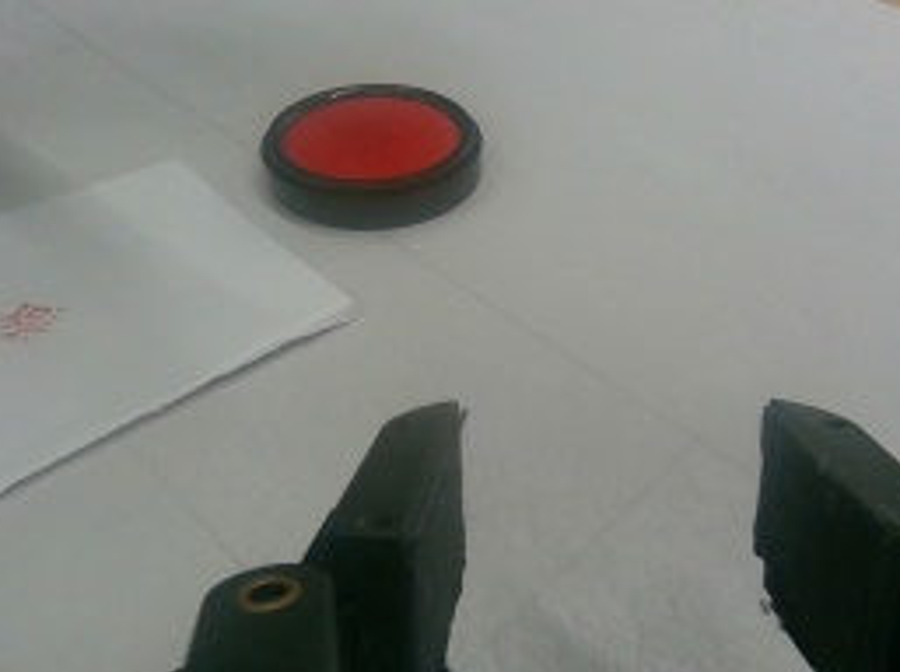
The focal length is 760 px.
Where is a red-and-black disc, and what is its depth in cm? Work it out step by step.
Location: (372, 145)
Edges: (264, 157), (478, 157)
Size in the image = 478 - 264 = 214 px
True size ~ 6.4 cm
Distance = focal length * true size / size in the image = 760 * 6.4 / 214 = 22.7 cm
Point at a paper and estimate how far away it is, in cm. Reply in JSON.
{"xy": [1, 337], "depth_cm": 19.0}
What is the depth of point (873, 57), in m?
0.323
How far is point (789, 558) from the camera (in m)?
0.091
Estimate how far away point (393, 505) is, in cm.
7.6
